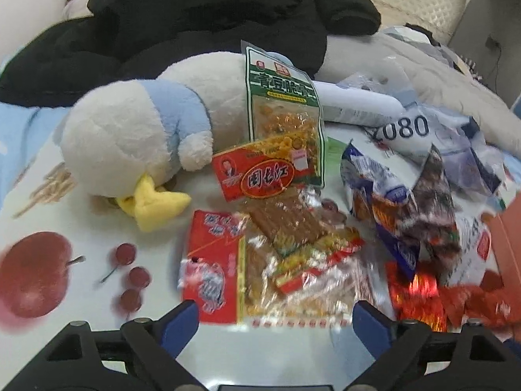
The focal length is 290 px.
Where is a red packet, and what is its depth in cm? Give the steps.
Position in the image: (258, 172)
Endpoints: (255, 141), (271, 195)
Span in the image = sqrt((271 - 255)^2 + (195 - 141)^2) = 56 px
Physical span ≈ 5.3 cm
Distance from the camera = focal length * physical span / span in the image = 290 * 5.3 / 56 = 27.4 cm
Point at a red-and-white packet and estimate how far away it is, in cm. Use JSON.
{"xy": [212, 273], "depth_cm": 23.1}
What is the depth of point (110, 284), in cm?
20.2
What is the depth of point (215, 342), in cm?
19.9
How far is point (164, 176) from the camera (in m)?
0.214
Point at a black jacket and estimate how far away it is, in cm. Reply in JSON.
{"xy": [198, 25], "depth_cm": 36.3}
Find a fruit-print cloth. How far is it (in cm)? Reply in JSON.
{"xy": [61, 209], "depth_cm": 22.5}
